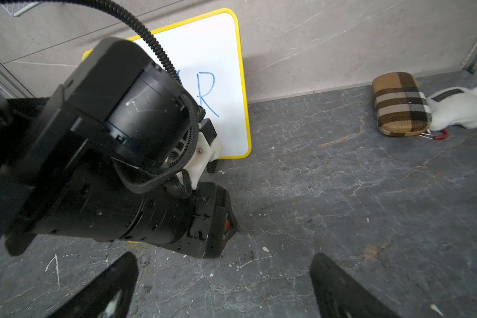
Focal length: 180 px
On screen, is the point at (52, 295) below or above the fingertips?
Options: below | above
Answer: below
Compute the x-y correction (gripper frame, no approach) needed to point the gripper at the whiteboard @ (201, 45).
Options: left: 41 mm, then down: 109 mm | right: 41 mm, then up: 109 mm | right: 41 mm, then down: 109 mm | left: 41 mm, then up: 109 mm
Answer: left: 41 mm, then up: 109 mm
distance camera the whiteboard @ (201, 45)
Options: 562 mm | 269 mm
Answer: 269 mm
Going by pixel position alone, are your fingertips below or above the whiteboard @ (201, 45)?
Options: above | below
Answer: below
